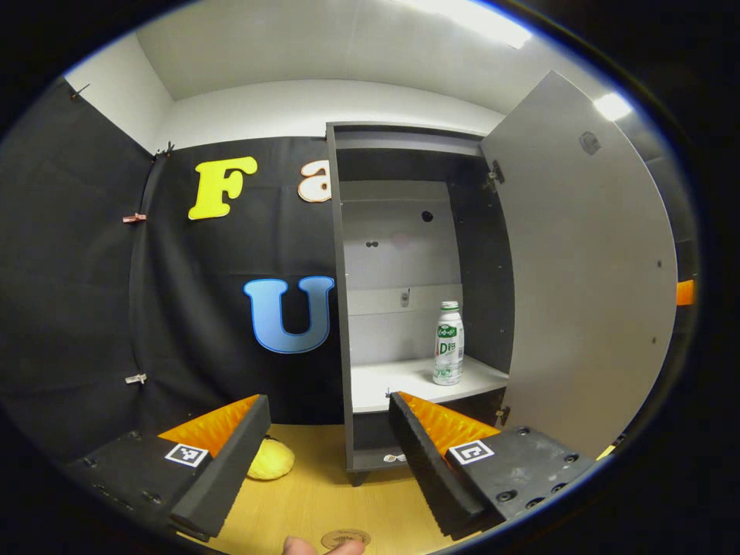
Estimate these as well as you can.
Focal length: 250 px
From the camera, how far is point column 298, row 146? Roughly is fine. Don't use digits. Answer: eighty-seven centimetres
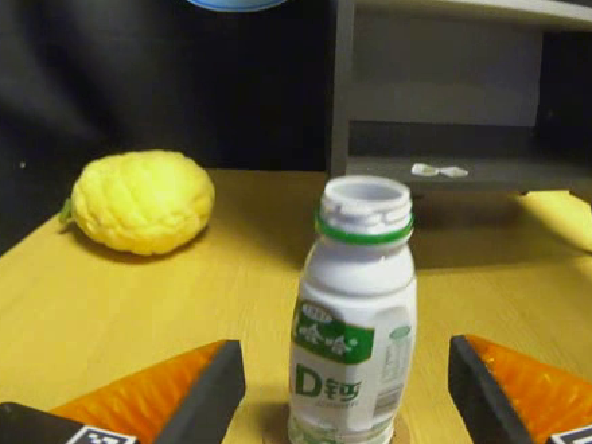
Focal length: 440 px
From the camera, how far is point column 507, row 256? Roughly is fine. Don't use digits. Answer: fifty-one centimetres
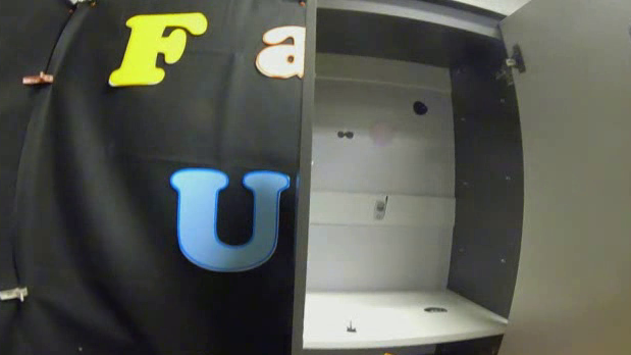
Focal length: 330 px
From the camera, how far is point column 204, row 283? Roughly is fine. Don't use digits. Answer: seventy-six centimetres
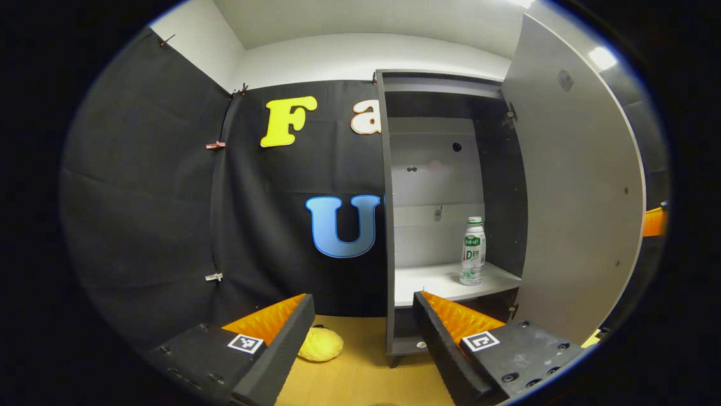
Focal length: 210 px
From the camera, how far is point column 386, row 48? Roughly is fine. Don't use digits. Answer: eighty-six centimetres
